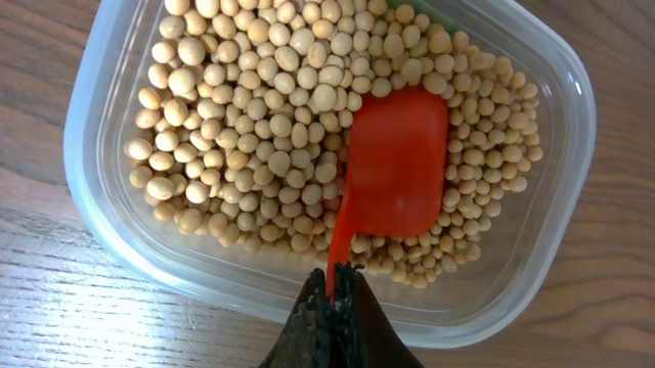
Input: camera to the beige beans at (x=256, y=122) distance pls
(Unit: inches) Leave out the unit.
Output: 4.2
Input: camera to the surface at (x=375, y=56) distance pls
(Unit: inches) Leave out the unit.
Output: 4.3
Input: camera to the red scoop at (x=394, y=163) distance pls
(Unit: inches) Leave out the unit.
Output: 4.3
Input: camera to the surface at (x=19, y=46) distance pls
(Unit: inches) Leave out the unit.
Output: 5.3
Input: camera to the surface at (x=606, y=121) distance pls
(Unit: inches) Leave out the unit.
Output: 8.8
Input: camera to the surface at (x=618, y=188) distance pls
(Unit: inches) Leave out the unit.
Output: 9.3
Input: Give the depth of the surface at (x=187, y=115) relative to the camera. (Unit: inches) Leave out the unit.
Output: 3.9
